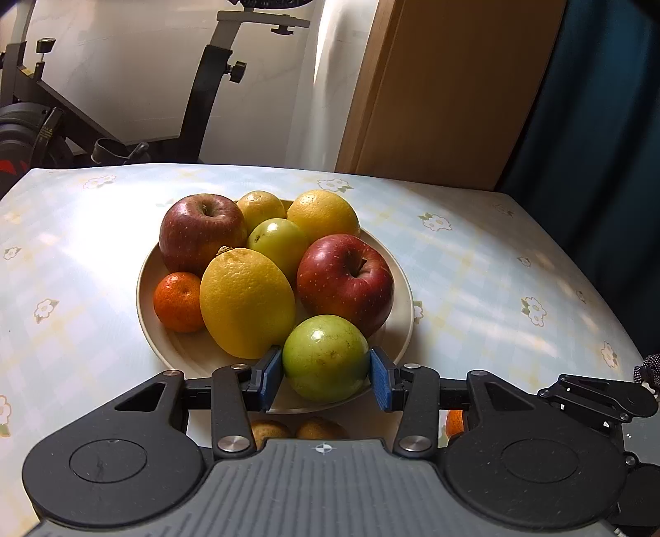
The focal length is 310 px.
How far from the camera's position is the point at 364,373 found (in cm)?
13.3

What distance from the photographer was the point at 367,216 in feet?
1.119

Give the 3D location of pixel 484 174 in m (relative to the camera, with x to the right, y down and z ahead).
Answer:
(0.303, -0.199, 0.506)

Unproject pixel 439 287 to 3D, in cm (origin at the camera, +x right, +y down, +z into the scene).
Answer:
(10.8, 0.7, 27.9)

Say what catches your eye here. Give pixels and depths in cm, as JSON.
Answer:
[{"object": "plate", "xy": [402, 326], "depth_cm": 20.6}, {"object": "green apple", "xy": [325, 358], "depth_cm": 12.4}]

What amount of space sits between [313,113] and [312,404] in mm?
703

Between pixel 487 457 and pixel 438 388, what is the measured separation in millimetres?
35

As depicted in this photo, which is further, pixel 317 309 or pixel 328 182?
pixel 328 182

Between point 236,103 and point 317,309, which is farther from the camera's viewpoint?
point 236,103

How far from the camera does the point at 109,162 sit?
430mm

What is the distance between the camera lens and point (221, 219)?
0.194 m

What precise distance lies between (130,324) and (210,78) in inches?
23.53

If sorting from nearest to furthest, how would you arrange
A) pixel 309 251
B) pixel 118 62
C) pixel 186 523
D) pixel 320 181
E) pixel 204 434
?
1. pixel 186 523
2. pixel 204 434
3. pixel 309 251
4. pixel 320 181
5. pixel 118 62

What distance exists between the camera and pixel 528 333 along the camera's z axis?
258 millimetres

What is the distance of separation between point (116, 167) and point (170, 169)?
0.089 m

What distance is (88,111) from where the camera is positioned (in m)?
0.666

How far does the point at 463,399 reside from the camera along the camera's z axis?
9.1 cm

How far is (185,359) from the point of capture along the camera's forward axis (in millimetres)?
169
